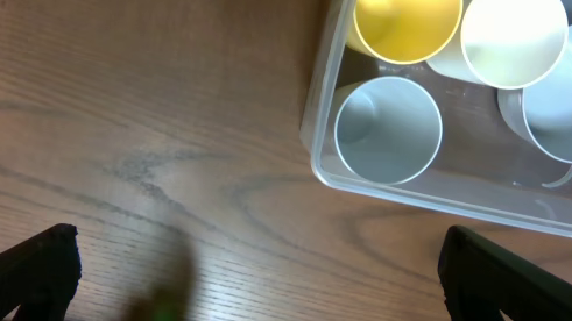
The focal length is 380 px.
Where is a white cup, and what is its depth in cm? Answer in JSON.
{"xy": [501, 54], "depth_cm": 27.6}
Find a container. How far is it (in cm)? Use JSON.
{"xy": [493, 182], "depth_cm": 36.5}
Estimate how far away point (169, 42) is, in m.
0.326
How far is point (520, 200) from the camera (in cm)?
36.0
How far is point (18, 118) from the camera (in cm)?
32.1
